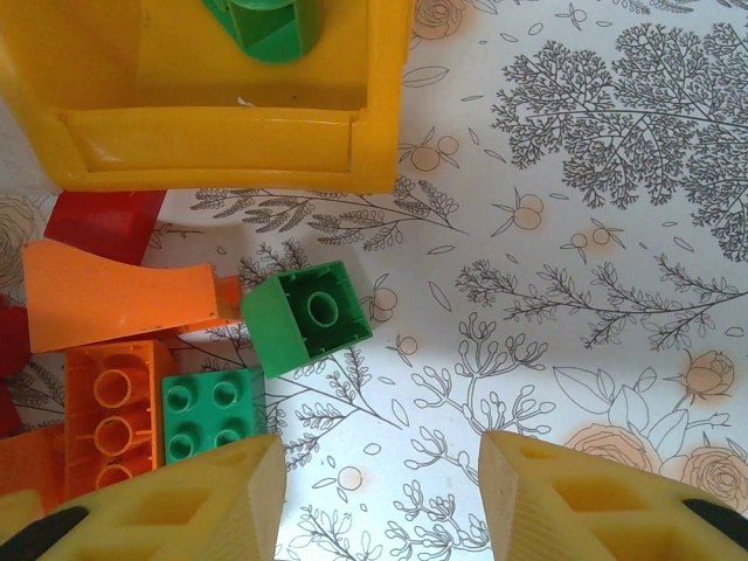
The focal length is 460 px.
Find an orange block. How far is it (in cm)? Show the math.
Pixel: (112, 379)
Opposite edges: (66, 418), (162, 420)
Apparent span = sqrt((162 - 66)**2 + (420 - 418)**2) = 96 px
Real span ~ 3.3 cm
Depth = focal length * real span / apparent span = 460 * 3.3 / 96 = 15.8 cm
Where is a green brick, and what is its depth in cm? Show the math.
Pixel: (305, 314)
Opposite edges: (250, 335), (354, 293)
Apparent span = sqrt((354 - 250)**2 + (335 - 293)**2) = 112 px
Real span ~ 4.0 cm
Depth = focal length * real span / apparent span = 460 * 4.0 / 112 = 16.4 cm
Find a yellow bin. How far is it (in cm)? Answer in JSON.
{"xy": [131, 94], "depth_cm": 18.6}
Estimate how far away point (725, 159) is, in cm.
18.6
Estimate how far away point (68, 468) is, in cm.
15.2
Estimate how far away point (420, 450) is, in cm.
17.4
